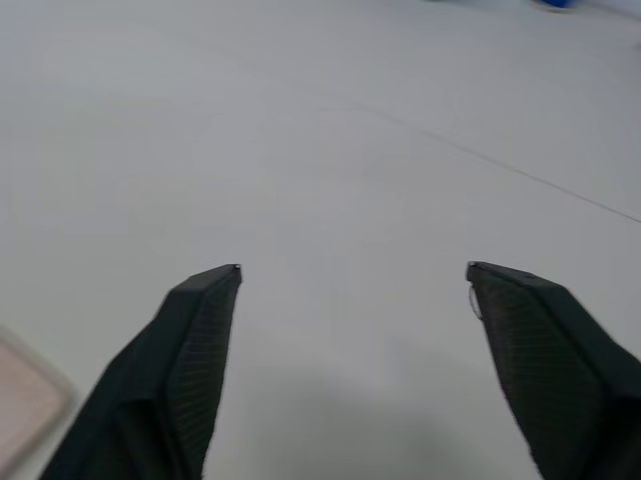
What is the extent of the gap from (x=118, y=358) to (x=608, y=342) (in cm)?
7.9

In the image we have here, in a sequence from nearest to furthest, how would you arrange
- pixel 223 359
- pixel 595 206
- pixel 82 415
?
pixel 82 415
pixel 223 359
pixel 595 206

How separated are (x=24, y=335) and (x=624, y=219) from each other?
1.048ft

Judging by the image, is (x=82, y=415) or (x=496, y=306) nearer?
(x=82, y=415)

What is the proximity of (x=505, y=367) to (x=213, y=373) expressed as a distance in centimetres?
6.1

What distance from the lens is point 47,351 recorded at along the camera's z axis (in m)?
0.148

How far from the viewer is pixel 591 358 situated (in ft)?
0.200

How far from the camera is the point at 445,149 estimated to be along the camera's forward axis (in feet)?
0.871

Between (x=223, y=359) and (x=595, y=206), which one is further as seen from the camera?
(x=595, y=206)

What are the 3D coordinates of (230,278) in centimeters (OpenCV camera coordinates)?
(-2.0, 0.9, 9.5)

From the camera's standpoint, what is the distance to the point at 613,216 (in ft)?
0.789

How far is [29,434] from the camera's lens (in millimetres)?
130

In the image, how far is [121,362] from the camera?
0.062 metres

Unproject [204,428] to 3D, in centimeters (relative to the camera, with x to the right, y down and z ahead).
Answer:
(-2.0, 3.5, 7.3)

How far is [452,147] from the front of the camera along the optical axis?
0.268 meters

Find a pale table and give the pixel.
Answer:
(342, 151)

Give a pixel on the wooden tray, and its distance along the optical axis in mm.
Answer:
(26, 400), 136 mm

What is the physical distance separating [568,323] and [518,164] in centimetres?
22.8

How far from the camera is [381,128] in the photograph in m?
0.275
